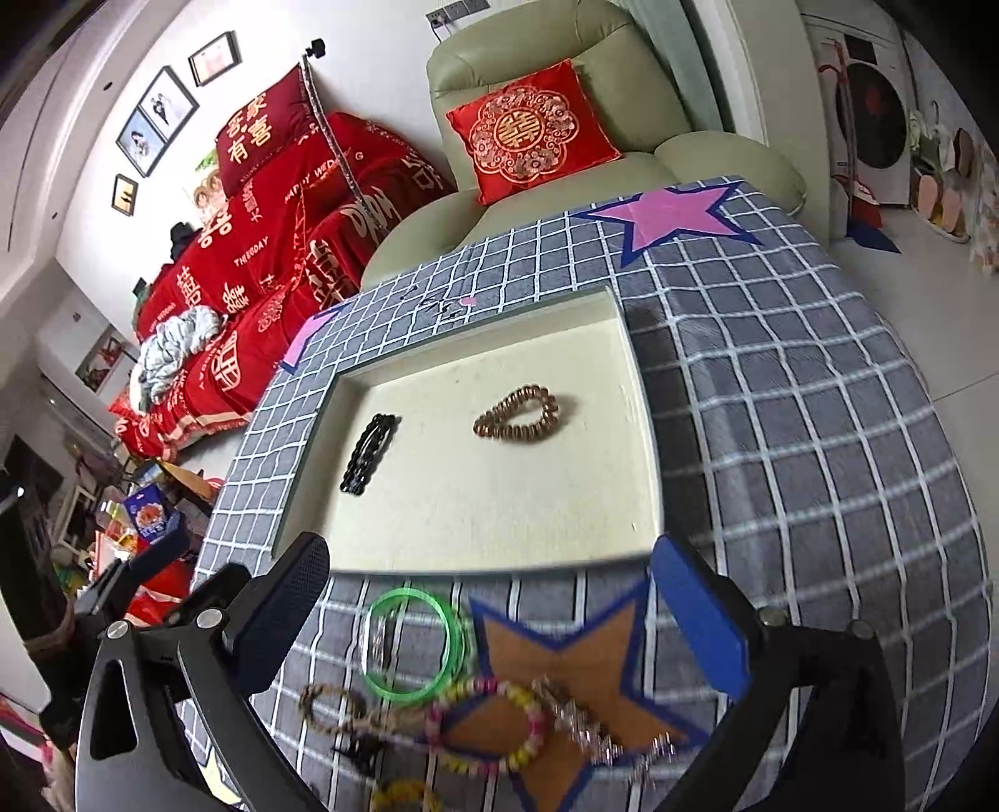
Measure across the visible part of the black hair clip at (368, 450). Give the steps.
True size ≈ 8.0 cm
Opposite edges: (346, 493), (389, 414)
Apparent size = √((389 - 346)² + (493 - 414)²) = 90 px
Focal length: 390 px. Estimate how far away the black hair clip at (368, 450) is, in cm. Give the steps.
Depth = focal length · true size / apparent size = 390 · 8.0 / 90 = 34.7 cm
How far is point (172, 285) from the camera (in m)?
1.65
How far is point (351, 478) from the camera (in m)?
0.32
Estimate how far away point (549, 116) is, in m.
0.75
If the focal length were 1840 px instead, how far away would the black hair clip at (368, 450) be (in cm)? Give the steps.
Depth = focal length · true size / apparent size = 1840 · 8.0 / 90 = 163.6 cm
